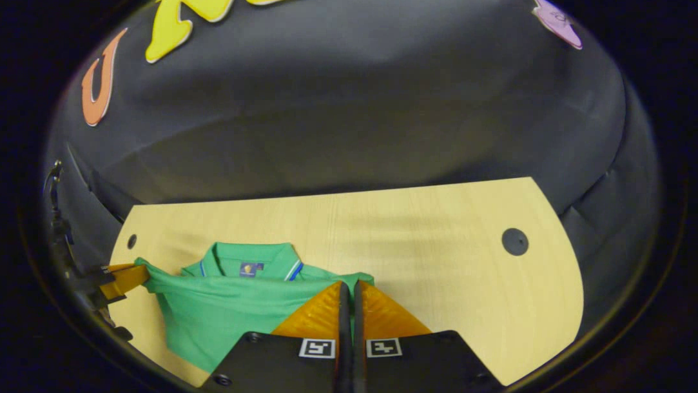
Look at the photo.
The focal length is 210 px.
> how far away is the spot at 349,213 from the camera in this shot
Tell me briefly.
33.2 cm.
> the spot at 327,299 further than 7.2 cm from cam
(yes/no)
yes
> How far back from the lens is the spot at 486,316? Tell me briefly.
I'd estimate 17.9 cm.
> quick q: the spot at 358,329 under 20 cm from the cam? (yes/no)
yes
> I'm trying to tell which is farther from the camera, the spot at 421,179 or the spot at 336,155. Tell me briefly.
The spot at 421,179, it's more distant.
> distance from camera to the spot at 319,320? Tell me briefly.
It's 8.9 cm away.
